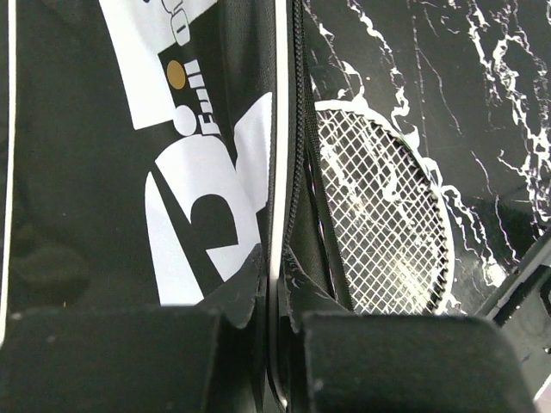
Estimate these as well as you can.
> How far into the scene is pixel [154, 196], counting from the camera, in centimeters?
About 22.6 cm from the camera.
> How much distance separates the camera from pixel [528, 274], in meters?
Depth: 0.388 m.
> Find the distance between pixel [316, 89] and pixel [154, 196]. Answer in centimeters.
It comes to 14.1 cm.
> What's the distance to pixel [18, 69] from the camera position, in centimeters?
Pixel [18, 69] sits about 18.7 cm away.
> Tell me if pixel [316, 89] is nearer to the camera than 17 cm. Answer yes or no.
no
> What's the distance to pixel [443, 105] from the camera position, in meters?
It's roughly 0.301 m from the lens.
